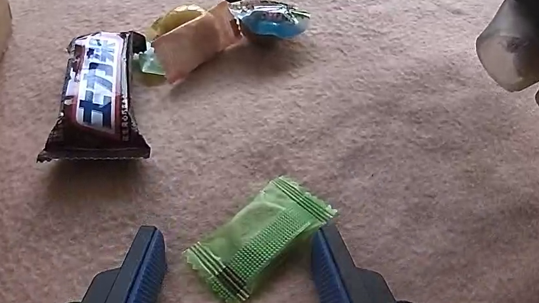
Put a dot at the midpoint of the chocolate bar @ (98, 100) and the green candy packet @ (259, 238): is the chocolate bar @ (98, 100) to the dot's left or right?
[1] left
[2] right
1
If you widened the canvas to add room next to the green candy packet @ (259, 238) on the side away from the chocolate bar @ (98, 100), which edge would you extend, left or right?
[1] left
[2] right
2
